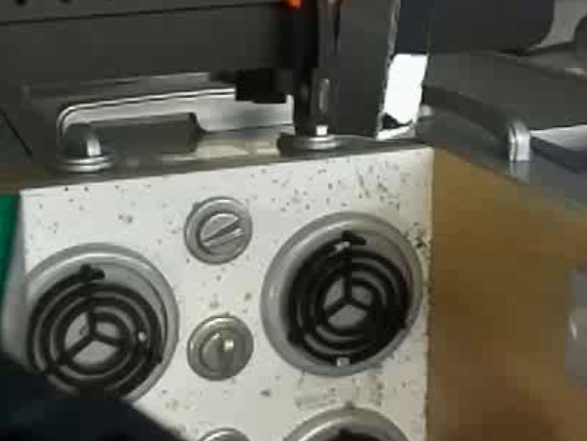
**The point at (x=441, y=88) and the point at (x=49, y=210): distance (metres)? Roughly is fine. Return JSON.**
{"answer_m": 0.36}

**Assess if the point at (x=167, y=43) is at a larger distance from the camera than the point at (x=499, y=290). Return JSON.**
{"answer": false}

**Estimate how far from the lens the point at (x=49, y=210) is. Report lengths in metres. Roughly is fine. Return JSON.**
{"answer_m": 0.75}

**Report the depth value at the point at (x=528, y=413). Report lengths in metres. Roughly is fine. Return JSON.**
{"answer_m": 0.78}

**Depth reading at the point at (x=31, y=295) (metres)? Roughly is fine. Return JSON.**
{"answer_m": 0.75}

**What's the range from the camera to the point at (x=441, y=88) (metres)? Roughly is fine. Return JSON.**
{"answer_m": 0.92}

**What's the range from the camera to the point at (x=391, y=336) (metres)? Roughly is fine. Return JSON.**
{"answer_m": 0.87}

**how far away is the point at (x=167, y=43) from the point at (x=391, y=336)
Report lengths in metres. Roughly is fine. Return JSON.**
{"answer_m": 0.35}

